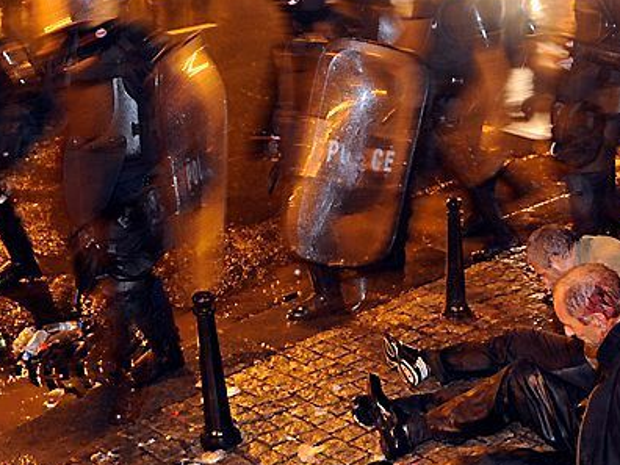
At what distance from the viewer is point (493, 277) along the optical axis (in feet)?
26.5

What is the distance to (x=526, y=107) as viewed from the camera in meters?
10.6

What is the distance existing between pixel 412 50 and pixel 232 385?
2.75 meters

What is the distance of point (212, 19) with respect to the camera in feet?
67.2

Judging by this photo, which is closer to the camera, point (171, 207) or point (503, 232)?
point (171, 207)

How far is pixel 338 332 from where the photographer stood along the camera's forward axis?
7128 mm

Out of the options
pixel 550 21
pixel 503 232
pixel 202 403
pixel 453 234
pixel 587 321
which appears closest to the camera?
pixel 587 321

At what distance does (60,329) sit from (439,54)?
3.28m

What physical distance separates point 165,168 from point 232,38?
11996 mm

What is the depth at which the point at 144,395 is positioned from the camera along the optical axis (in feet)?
21.1

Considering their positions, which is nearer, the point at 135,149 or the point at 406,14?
the point at 135,149

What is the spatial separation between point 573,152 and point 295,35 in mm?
2212

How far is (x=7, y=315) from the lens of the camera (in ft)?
25.9

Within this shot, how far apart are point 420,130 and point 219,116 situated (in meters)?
1.33

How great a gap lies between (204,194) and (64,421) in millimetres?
1624

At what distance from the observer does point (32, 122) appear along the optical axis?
26.0ft

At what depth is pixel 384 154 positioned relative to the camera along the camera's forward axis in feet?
23.3

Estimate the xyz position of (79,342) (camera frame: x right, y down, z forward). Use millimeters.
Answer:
(-1436, 700, 7003)

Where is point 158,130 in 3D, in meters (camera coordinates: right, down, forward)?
(-0.84, -0.57, 6.33)

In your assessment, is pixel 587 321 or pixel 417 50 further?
pixel 417 50

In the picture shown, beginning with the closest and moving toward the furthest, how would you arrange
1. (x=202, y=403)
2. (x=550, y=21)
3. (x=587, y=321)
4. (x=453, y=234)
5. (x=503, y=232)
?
1. (x=587, y=321)
2. (x=202, y=403)
3. (x=453, y=234)
4. (x=503, y=232)
5. (x=550, y=21)

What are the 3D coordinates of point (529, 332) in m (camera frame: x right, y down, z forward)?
(1.15, 0.52, 5.50)

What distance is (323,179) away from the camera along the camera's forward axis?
7117 millimetres
